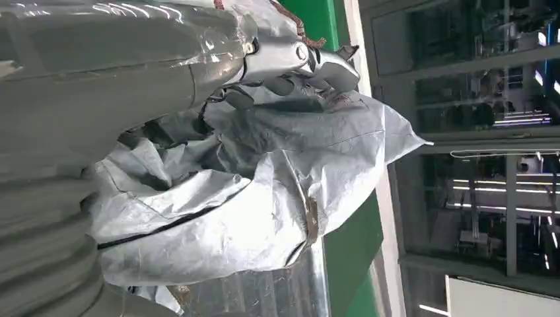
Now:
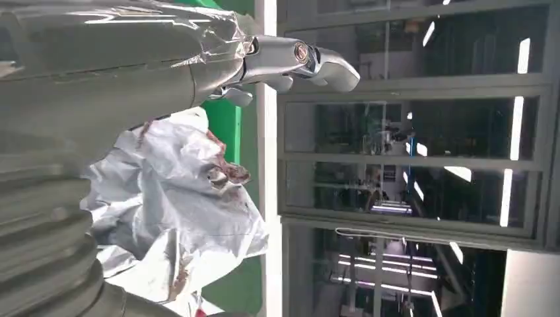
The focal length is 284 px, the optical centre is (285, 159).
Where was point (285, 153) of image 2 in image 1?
[379, 77]
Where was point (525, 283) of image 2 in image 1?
out of view
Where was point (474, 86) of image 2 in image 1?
out of view
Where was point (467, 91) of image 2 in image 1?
out of view
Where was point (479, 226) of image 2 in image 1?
out of view
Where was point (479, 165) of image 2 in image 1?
out of view
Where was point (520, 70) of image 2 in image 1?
out of view
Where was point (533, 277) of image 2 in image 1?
out of view
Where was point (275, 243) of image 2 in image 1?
[379, 175]
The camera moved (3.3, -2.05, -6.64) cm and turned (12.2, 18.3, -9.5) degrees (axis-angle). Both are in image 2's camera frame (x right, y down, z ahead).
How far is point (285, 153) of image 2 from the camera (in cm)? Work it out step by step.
Match in image 1: (379, 77)
Lens distortion: small
Without the rotation = (379, 77) rotated by (-12.2, -18.3, 9.5) degrees = (290, 150)
Disparity in x = 290 - 285 = 5 px, too small to triangulate
Depth: about 272.1 cm
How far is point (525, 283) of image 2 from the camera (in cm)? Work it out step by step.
Match in image 1: out of view, so can't triangulate
Depth: about 210.0 cm
